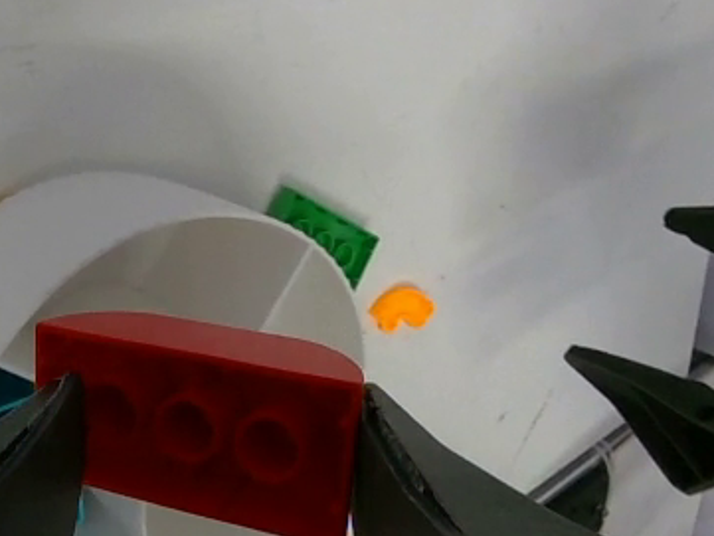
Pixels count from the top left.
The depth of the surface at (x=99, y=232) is 20 cm.
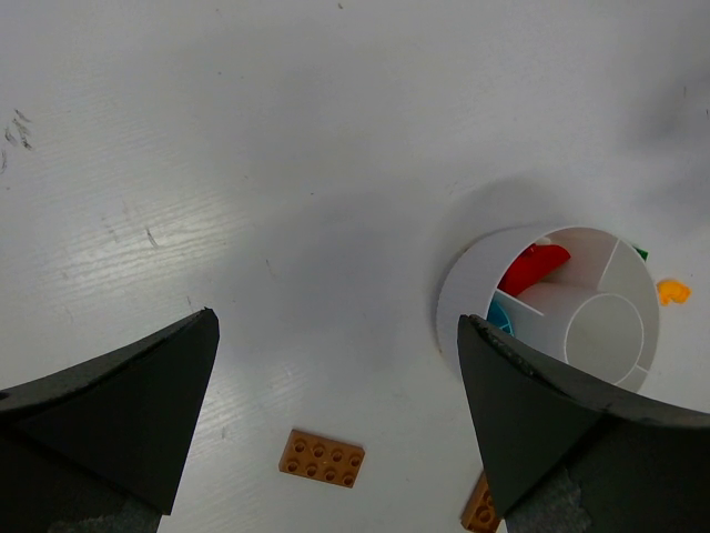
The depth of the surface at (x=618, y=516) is 6 cm.
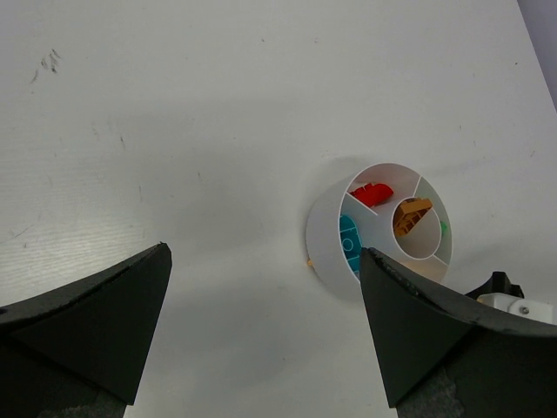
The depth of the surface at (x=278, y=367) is 37 cm.
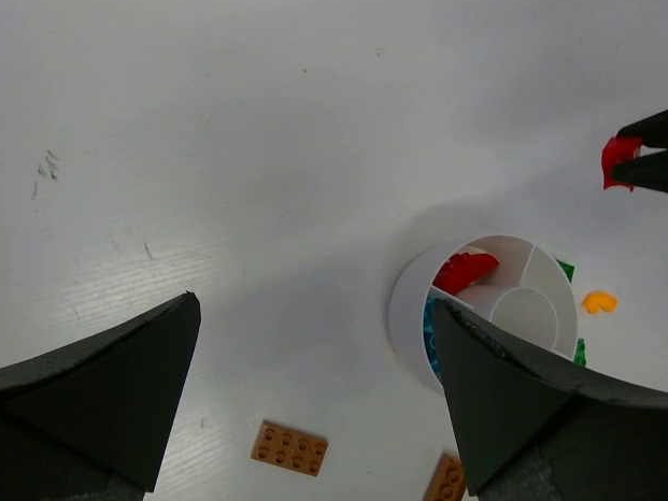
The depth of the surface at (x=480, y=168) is 45 cm.
